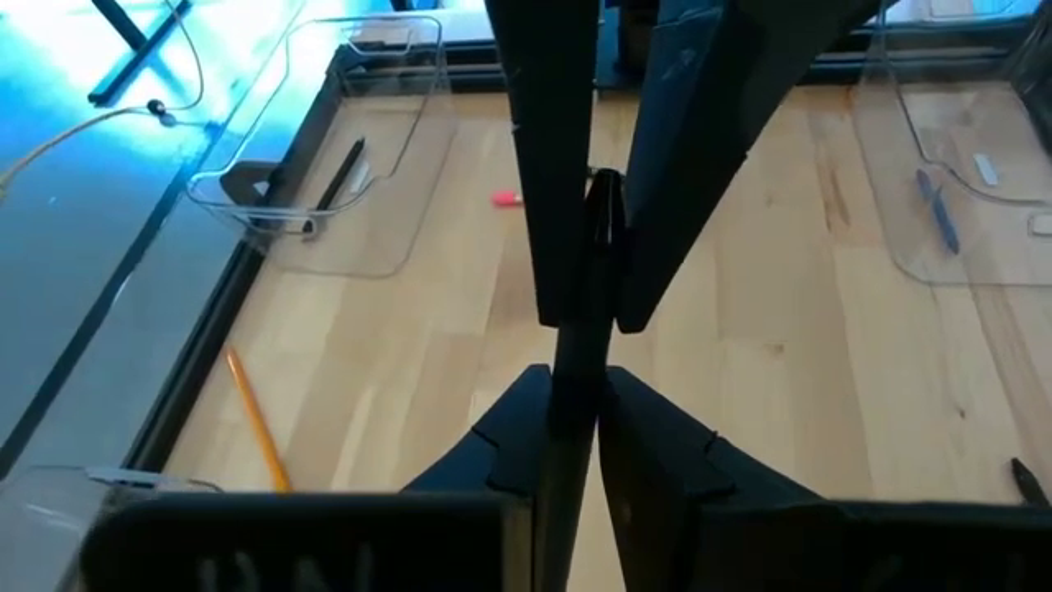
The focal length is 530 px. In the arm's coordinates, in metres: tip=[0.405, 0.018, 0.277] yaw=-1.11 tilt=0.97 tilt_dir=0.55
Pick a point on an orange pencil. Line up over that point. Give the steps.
Orange pencil: pixel (265, 438)
Going straight down, the gripper lands at: (580, 394)
Error right in the picture: about -0.261 m
Error up in the picture: about 0.107 m, after correcting for the viewing angle (in raw pixels, the point is below the landing spot)
Picture right, in the arm's axes = (cos(yaw), sin(yaw)) = (cos(-1.11), sin(-1.11)) = (0.445, -0.896)
Picture up, in the arm's axes = (-sin(yaw), cos(yaw)) = (0.896, 0.445)
Move = error right * picture right + error up * picture up = -0.261 * (0.445, -0.896) + 0.107 * (0.896, 0.445) = (-0.020, 0.281) m
New position = tip + move = (0.405, 0.018) + (-0.020, 0.281) = (0.385, 0.299) m
Distance to move = sqrt((-0.020)^2 + 0.281^2) = 0.282 m
Already lined up (within 0.02 m)? 0.282 >= 0.02, so no
